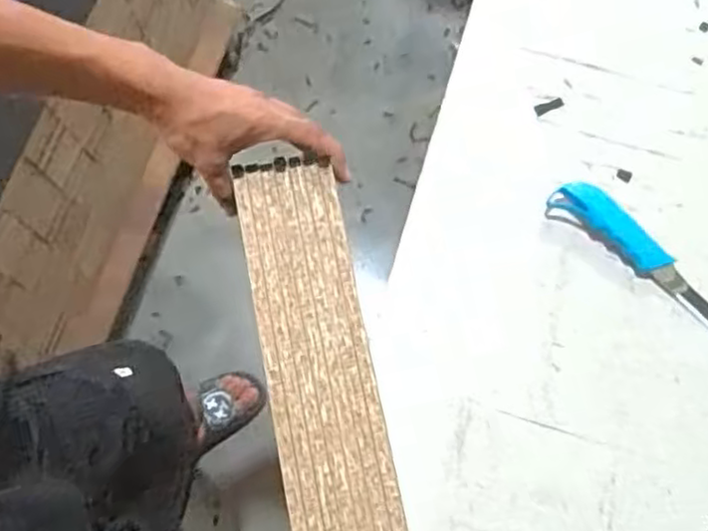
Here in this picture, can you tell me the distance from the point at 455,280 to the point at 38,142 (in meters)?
0.704

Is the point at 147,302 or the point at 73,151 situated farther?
the point at 147,302

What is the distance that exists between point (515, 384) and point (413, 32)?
1.193 metres

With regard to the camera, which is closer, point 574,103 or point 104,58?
point 104,58

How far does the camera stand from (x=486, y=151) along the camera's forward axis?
27.14 inches

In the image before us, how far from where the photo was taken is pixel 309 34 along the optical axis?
5.308 ft

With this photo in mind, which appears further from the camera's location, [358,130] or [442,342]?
[358,130]

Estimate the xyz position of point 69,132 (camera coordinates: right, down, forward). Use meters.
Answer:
(-0.449, -0.210, 1.101)

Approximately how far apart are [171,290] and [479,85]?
95.9 cm

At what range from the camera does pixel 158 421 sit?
0.756 metres

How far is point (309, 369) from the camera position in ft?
1.808

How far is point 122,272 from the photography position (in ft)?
4.381

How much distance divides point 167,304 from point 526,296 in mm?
996

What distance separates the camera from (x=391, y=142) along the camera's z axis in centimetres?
155.0

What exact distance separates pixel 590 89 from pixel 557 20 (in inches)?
3.40

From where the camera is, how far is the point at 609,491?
1.957 feet

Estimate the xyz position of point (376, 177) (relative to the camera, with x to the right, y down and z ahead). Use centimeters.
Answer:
(5.1, -19.3, 153.2)

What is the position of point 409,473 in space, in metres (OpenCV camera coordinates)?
(0.050, 0.185, 0.611)

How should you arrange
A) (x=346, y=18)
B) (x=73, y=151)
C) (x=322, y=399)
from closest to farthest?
(x=322, y=399) < (x=73, y=151) < (x=346, y=18)

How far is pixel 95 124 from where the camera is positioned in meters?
1.159

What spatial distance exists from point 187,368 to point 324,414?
2.993 ft

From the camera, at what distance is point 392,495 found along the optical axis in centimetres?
52.3

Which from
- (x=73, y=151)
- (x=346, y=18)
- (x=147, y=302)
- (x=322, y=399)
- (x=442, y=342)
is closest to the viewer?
(x=322, y=399)
